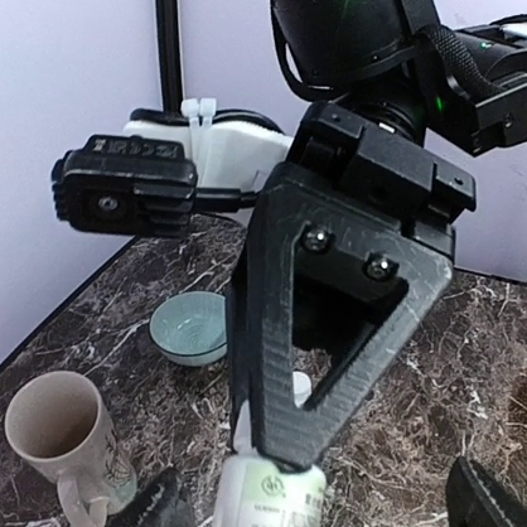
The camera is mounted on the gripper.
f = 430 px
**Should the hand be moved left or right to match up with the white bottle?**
Left

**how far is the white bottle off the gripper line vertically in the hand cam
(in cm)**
Down 0.8 centimetres

